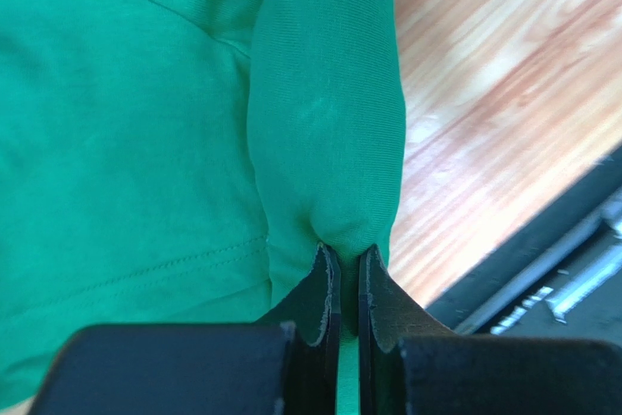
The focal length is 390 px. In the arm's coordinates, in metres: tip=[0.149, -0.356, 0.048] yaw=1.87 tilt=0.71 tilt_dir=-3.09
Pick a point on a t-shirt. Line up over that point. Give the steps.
T-shirt: pixel (101, 148)
Where the gripper would land: (336, 230)
Offset right in the picture ≈ -0.099 m
Offset up in the picture ≈ 0.039 m
Picture right, in the arm's axes = (cos(yaw), sin(yaw)) = (cos(1.87), sin(1.87)) = (-0.295, 0.956)
Picture up, in the arm's axes = (-sin(yaw), cos(yaw)) = (-0.956, -0.295)
Move = offset right × picture right + offset up × picture up = -0.099 × (-0.295, 0.956) + 0.039 × (-0.956, -0.295) = (-0.008, -0.106) m
New position = tip + move = (0.149, -0.356) + (-0.008, -0.106) = (0.141, -0.462) m
Length of the move = √((-0.008)² + (-0.106)²) = 0.106 m
Already lined up (within 0.02 m)? 0.106 ≥ 0.02, so no
